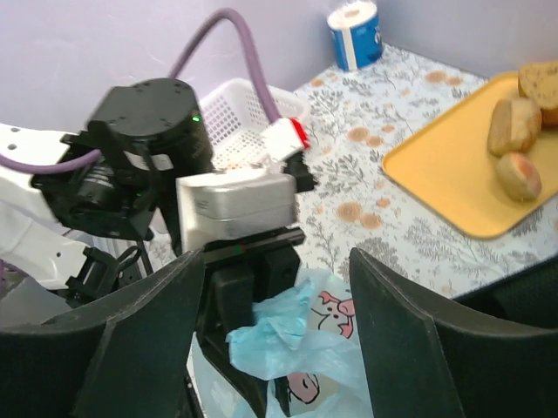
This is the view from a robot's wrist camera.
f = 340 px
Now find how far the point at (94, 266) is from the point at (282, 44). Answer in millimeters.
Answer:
Approximately 607 millimeters
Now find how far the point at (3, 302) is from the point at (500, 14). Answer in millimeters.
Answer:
Approximately 1090 millimeters
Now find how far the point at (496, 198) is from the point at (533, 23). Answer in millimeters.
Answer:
Approximately 292 millimeters
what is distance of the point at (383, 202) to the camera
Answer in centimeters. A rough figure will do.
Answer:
Approximately 54 centimeters
